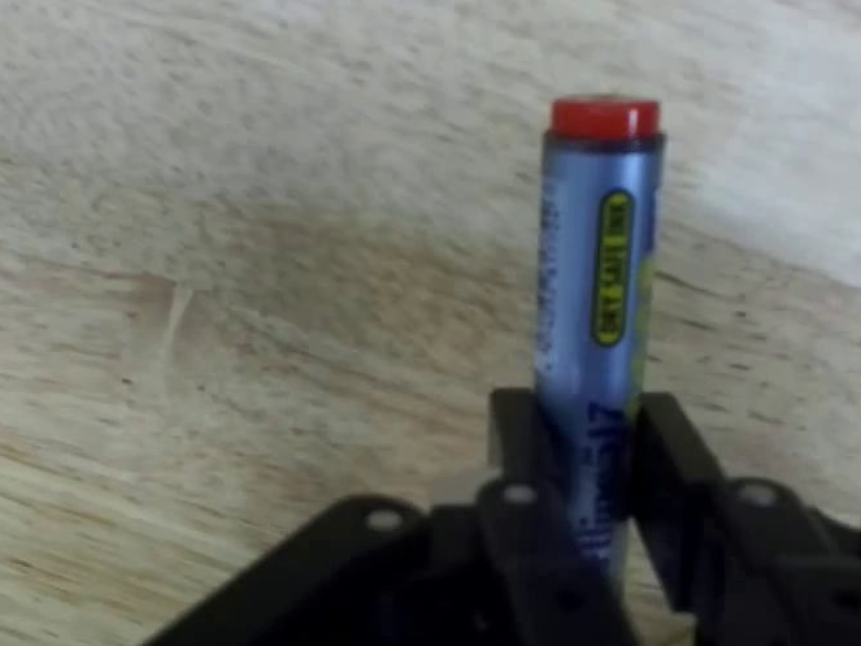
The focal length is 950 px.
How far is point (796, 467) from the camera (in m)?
0.23
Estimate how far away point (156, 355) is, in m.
0.22
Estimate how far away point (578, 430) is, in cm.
15.8
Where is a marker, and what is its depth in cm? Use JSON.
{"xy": [600, 157], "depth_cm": 14.2}
